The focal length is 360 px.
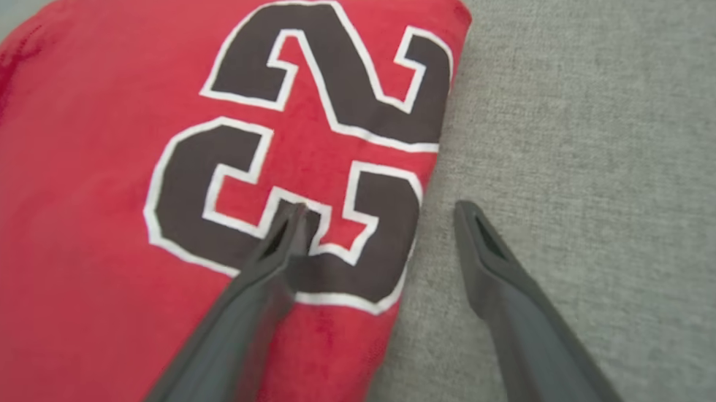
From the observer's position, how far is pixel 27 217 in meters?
0.110

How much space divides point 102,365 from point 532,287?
0.101 metres

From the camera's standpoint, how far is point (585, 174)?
0.101 m

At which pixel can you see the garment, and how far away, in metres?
(82,178), 0.113 metres

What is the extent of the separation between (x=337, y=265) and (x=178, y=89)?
7.8 cm

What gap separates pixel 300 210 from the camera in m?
0.100

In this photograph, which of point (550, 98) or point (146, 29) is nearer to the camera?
point (550, 98)

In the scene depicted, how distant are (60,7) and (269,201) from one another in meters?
0.171

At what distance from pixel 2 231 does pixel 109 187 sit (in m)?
0.040

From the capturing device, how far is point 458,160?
0.375 ft

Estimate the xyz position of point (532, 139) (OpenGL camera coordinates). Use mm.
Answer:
(55, 19, -111)

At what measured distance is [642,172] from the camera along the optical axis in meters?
0.097

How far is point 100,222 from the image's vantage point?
0.101 m

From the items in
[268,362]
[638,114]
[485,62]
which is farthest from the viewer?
[485,62]

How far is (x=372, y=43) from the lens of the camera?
0.111 metres

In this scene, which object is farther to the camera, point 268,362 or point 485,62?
point 485,62

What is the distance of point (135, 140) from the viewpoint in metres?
0.112

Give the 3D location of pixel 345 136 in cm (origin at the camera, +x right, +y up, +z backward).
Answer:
(-0.3, 1.9, -10.5)
